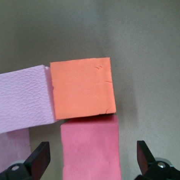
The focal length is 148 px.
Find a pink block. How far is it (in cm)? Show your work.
Position in the image: (22, 99)
Edges: (17, 70), (28, 127)
Apparent size = sqrt((28 - 17)^2 + (127 - 70)^2) = 58 px
Physical size ≈ 5.9 cm
Depth = focal length * physical size / apparent size = 148 * 5.9 / 58 = 15.1 cm
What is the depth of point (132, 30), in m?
0.211
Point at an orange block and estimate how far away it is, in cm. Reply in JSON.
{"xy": [82, 88], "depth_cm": 15.1}
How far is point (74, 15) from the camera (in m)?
0.217
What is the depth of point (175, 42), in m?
0.206
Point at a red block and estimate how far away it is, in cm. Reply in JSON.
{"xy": [91, 149], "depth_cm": 14.2}
